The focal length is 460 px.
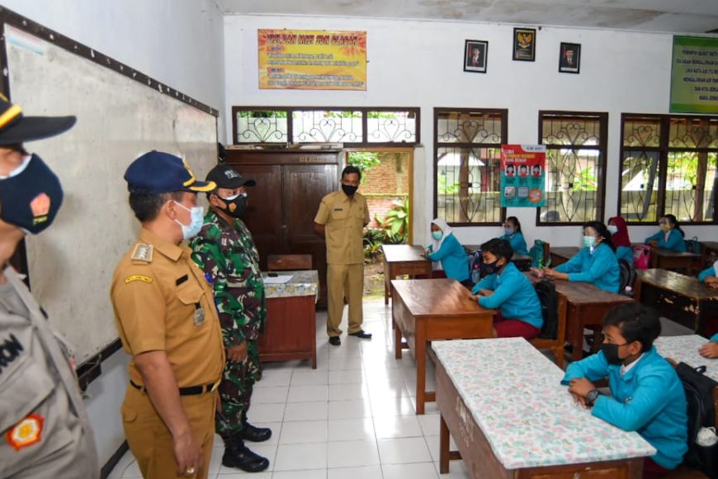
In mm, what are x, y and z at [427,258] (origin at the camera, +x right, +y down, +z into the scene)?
(815, 223, 5412)

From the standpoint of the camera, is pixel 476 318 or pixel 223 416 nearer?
pixel 223 416

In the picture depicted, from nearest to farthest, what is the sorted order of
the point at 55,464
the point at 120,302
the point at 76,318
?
1. the point at 55,464
2. the point at 120,302
3. the point at 76,318

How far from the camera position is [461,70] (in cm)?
637

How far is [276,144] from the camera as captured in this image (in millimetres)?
6118

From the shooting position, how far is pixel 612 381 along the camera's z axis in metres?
1.93

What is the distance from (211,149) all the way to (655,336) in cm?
451

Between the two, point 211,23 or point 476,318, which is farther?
point 211,23

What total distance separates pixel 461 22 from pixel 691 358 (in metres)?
5.39

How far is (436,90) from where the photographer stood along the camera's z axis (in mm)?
6363

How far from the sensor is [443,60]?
6.33 m

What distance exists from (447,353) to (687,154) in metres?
6.55

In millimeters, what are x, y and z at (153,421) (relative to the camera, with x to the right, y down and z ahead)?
(-675, 606, 1568)

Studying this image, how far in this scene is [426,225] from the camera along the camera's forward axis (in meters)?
6.49

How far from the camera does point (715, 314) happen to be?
3524mm

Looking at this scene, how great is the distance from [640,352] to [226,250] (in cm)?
210

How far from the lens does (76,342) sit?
2.31m

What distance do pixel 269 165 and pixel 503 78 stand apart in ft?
11.3

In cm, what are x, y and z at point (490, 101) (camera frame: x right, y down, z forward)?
(185, -191, 644)

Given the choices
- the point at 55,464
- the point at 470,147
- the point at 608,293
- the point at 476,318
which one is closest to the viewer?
the point at 55,464

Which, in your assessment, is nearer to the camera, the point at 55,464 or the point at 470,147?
the point at 55,464

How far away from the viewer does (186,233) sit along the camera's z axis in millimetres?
1721

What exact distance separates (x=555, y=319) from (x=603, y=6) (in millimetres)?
4320
